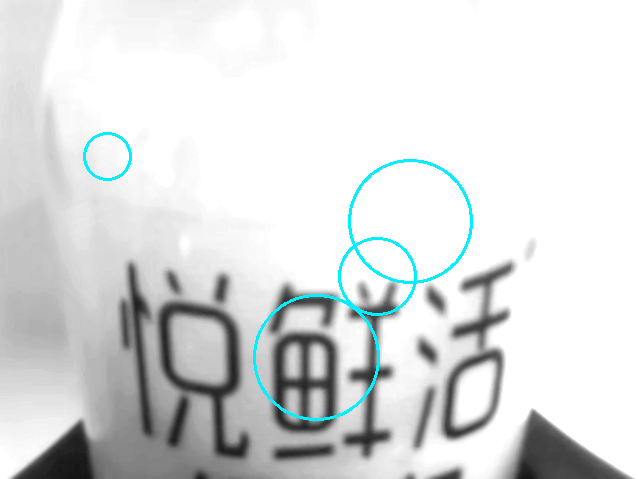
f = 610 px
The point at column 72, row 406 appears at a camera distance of 6.8 in.
